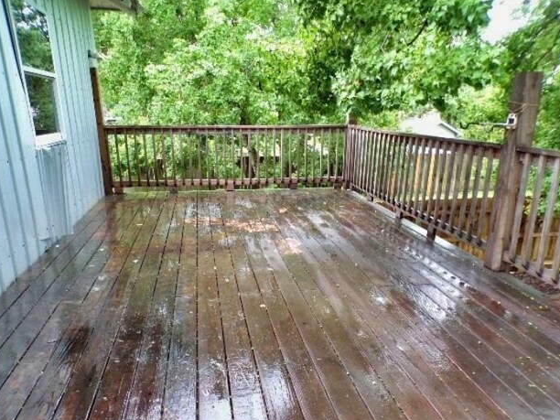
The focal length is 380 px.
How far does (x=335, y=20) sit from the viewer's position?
440 cm

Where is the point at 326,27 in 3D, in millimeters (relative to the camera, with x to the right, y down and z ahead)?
(609, -2398, 5001)

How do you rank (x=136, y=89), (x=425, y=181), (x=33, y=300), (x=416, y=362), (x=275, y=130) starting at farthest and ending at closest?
(x=136, y=89), (x=275, y=130), (x=425, y=181), (x=33, y=300), (x=416, y=362)

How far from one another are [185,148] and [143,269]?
193 inches

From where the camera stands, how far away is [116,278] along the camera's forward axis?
9.03 feet

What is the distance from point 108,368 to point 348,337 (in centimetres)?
121

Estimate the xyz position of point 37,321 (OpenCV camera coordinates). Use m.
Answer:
(-1.39, 0.64, 2.18)

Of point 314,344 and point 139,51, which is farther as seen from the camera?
point 139,51

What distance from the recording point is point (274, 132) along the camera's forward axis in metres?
5.84

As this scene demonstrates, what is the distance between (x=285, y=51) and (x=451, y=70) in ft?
13.5

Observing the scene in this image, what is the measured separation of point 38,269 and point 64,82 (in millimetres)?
2188

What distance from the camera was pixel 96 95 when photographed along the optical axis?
16.9ft

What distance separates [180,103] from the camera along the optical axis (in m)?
7.41

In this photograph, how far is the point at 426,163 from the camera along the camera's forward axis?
12.3 feet

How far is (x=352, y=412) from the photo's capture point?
153 centimetres

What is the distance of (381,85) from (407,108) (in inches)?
17.7

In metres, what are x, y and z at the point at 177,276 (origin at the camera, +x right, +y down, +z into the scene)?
(-0.75, 0.49, 2.79)

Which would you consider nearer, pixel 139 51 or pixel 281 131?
pixel 281 131

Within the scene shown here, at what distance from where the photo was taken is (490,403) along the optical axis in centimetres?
158

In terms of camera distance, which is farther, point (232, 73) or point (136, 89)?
point (136, 89)

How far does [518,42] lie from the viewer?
416cm

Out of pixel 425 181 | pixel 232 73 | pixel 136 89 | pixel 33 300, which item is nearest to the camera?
pixel 33 300

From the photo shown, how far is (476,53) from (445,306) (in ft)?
7.28
